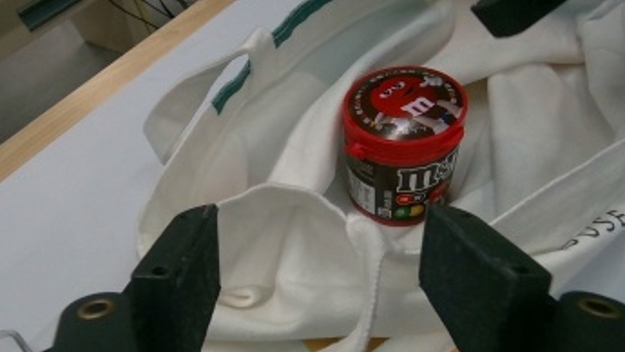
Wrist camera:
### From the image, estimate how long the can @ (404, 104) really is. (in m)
0.090 m

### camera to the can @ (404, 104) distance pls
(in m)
0.204 m

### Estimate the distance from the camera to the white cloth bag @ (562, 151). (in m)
0.221 m

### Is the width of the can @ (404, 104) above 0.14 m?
nope

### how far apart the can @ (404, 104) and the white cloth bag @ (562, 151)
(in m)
0.099 m

